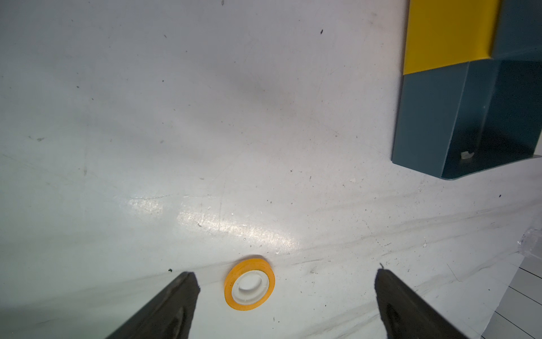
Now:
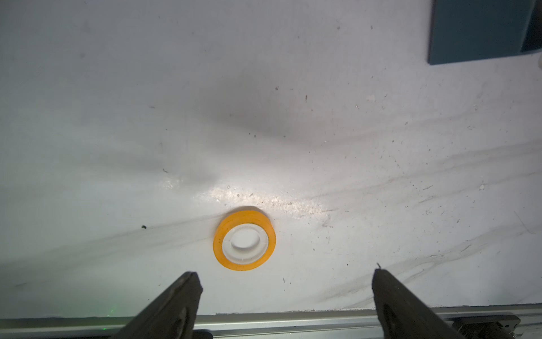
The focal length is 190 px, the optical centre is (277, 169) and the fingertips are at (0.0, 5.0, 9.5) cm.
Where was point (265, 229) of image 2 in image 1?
[267, 275]
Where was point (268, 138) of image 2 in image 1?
[280, 204]
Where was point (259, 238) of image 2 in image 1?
[261, 282]
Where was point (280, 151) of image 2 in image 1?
[287, 213]
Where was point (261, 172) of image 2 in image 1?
[270, 229]
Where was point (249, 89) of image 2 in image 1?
[272, 170]
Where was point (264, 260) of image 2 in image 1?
[262, 301]
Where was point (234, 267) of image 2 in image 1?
[238, 307]
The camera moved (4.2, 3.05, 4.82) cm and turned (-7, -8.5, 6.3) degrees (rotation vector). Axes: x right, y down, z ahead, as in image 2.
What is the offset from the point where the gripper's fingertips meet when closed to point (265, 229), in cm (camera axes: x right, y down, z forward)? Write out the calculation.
Same point in image 1: (267, 275)
Lens distortion: small
With the camera's turn undone = (267, 275) rotated by (7, 8.5, -6.3) degrees = (305, 246)
Parallax in x = 305 - 265 = 40 px
Pixels from centre = 305 - 277 = 28 px
Depth = (focal length * move right - pixels from centre * move ahead) / parallax = (190 * 4.2 - 28 * 4.82) / 40 = (798 - 134.96) / 40 = 663.04 / 40 = 16.6 cm
Right of the camera ≈ -1.1 cm
Down from the camera ≈ 4.9 cm
From the fingertips = (right, down, depth) - fingertips = (-1.1, 4.9, 16.6) - (0.0, 5.0, 9.5) = (-1.1, -0.1, 7.1) cm
If I closed now, would that point be between the fingertips? no
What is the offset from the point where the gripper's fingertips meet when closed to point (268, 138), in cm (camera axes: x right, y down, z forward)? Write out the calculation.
Same point in image 1: (280, 204)
Lens distortion: small
With the camera's turn undone = (280, 204) rotated by (7, 8.5, -6.3) degrees = (311, 179)
Parallax in x = 311 - 268 = 43 px
Pixels from centre = 311 - 277 = 34 px
Depth = (focal length * move right - pixels from centre * move ahead) / parallax = (190 * 4.2 - 34 * 4.82) / 43 = (798 - 163.88) / 43 = 634.12 / 43 = 14.7 cm
Right of the camera = (x - centre x) * depth / focal length = (268 - 277) * 14.7 / 190 = -0.7 cm
Down from the camera = (y - centre y) * depth / focal length = (138 - 169) * 14.7 / 190 = -2.4 cm
From the fingertips = (right, down, depth) - fingertips = (-0.7, -2.4, 14.7) - (0.0, 5.0, 9.5) = (-0.7, -7.4, 5.2) cm
If I closed now, would that point be between the fingertips? no
